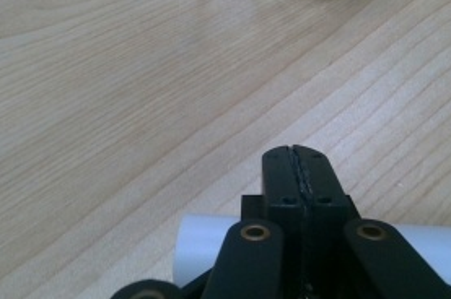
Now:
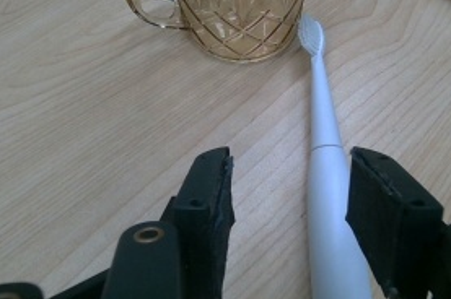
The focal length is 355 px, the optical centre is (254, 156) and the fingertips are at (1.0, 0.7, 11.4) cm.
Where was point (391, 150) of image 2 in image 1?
out of view
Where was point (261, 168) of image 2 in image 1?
[342, 121]
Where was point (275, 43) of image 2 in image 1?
out of view
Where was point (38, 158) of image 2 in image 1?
[63, 91]
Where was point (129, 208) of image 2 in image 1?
[172, 158]
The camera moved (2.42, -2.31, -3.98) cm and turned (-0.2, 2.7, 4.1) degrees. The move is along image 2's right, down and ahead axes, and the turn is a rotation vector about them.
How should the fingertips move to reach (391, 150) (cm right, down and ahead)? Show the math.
In image 1: out of view, so can't triangulate
Depth ~ 18.9 cm
Right of the camera = (x - centre x) * depth / focal length = (391 - 254) * 18.9 / 355 = 7.3 cm
Down from the camera = (y - centre y) * depth / focal length = (150 - 156) * 18.9 / 355 = -0.3 cm
From the fingertips = (right, down, depth) - fingertips = (7.3, -0.3, 18.9) - (1.0, 0.7, 11.4) = (6.3, -1.0, 7.5) cm
If I closed now, would that point be between the fingertips? no
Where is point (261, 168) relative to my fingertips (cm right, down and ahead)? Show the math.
In image 1: (342, 121)
Lens distortion: small
Corrected for the turn = (342, 121) rotated by (0.2, -2.7, -4.1) degrees = (322, 115)
Parallax in x = 322 - 261 = 61 px
Pixels from centre = 322 - 254 = 68 px
Depth = (focal length * move right - pixels from centre * move ahead) / parallax = (355 * 2.42 - 68 * (-3.98)) / 61 = (859.1 - (-270.64)) / 61 = 1129.74 / 61 = 18.5 cm
Right of the camera = (x - centre x) * depth / focal length = (261 - 254) * 18.5 / 355 = 0.4 cm
Down from the camera = (y - centre y) * depth / focal length = (168 - 156) * 18.5 / 355 = 0.6 cm
From the fingertips = (right, down, depth) - fingertips = (0.4, 0.6, 18.5) - (1.0, 0.7, 11.4) = (-0.6, -0.1, 7.1) cm
If I closed now, would that point be between the fingertips? no
